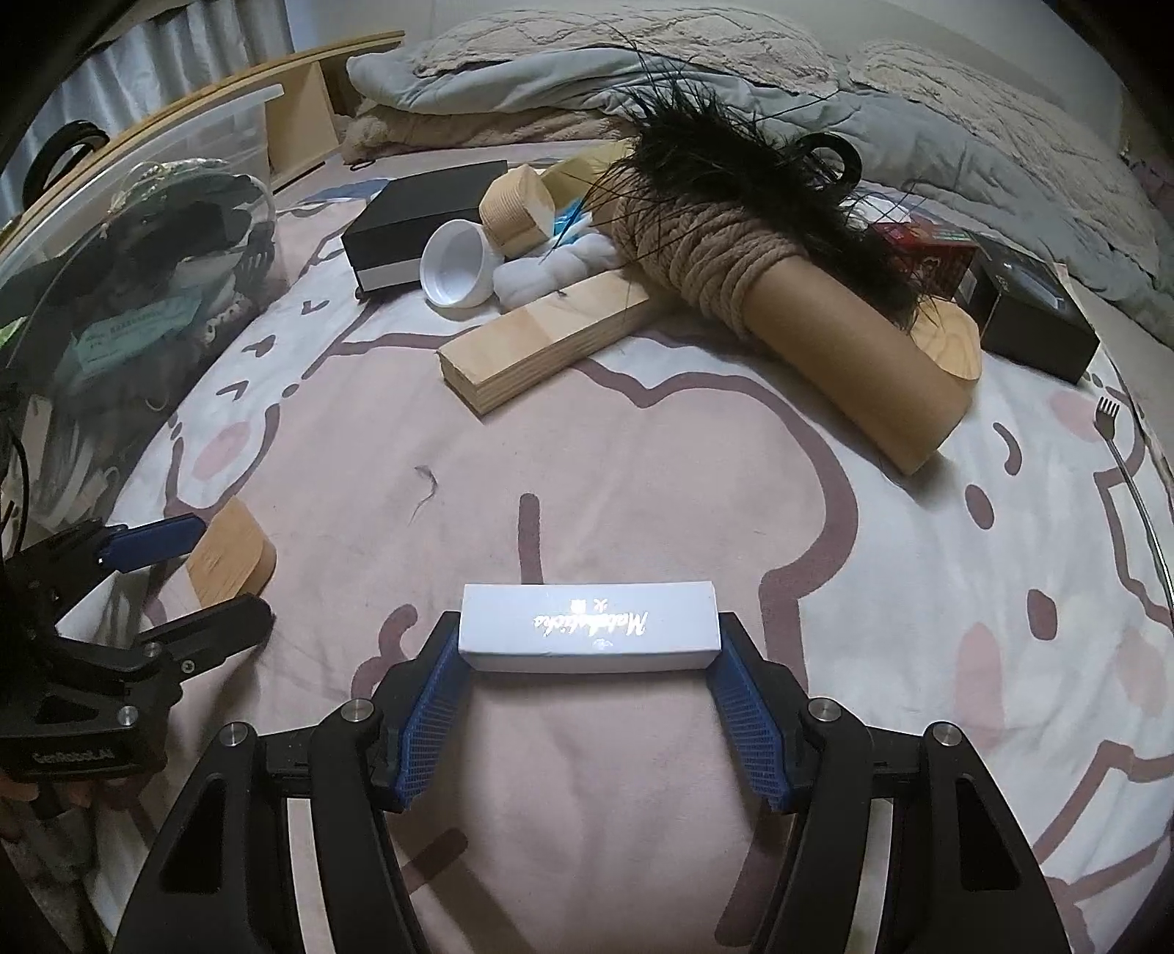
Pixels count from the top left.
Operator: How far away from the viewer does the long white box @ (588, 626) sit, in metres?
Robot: That's 0.104 m.
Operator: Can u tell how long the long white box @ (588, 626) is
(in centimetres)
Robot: around 6.3 cm
